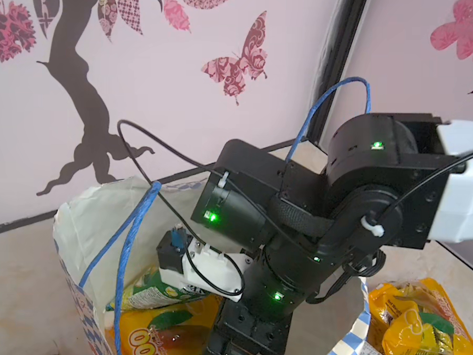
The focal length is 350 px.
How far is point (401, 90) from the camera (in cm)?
79.0
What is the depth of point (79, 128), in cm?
66.9
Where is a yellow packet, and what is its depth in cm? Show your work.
Pixel: (420, 336)
Opposite edges: (382, 354), (455, 311)
Apparent size = √((455 − 382)² + (354 − 311)²) = 85 px
Actual size ≈ 12.9 cm
Distance from the camera = focal length × actual size / apparent size = 350 × 12.9 / 85 = 53.1 cm
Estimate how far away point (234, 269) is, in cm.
34.7
